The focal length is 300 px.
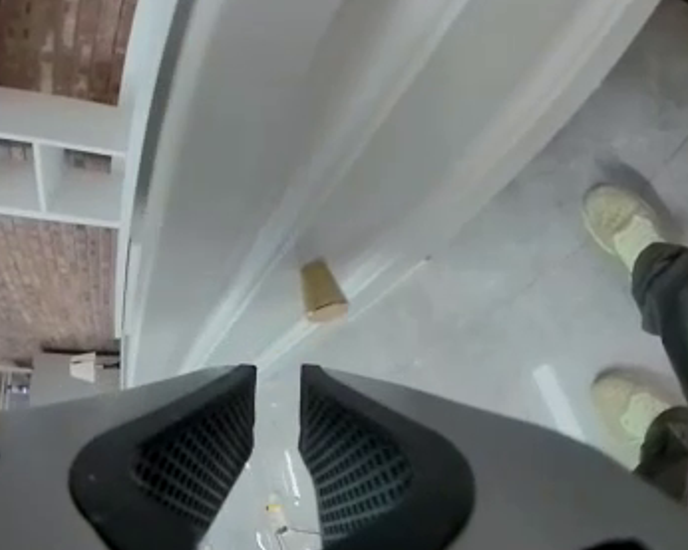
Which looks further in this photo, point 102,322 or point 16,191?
point 102,322

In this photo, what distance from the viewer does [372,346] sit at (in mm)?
979

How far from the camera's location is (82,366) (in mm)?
1591

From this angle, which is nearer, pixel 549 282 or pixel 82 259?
pixel 549 282

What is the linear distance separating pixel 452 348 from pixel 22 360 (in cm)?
337.3

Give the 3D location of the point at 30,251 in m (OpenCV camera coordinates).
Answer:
(-1.495, -0.053, 0.985)

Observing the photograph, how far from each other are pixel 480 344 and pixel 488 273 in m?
0.17

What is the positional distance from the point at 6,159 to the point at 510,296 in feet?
4.88

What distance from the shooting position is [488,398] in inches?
27.42

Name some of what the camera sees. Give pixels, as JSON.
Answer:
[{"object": "small tan block", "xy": [325, 292]}]

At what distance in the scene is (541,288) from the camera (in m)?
0.63

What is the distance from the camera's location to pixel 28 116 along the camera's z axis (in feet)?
1.38

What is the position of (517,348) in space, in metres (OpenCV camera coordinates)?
(0.392, 0.171, 0.659)

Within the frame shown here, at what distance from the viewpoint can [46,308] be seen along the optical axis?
1.37 metres

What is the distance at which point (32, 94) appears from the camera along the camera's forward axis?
1.466ft

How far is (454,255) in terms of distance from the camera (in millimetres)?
798

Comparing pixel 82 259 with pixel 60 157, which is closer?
pixel 60 157

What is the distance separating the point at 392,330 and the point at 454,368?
8.70 inches
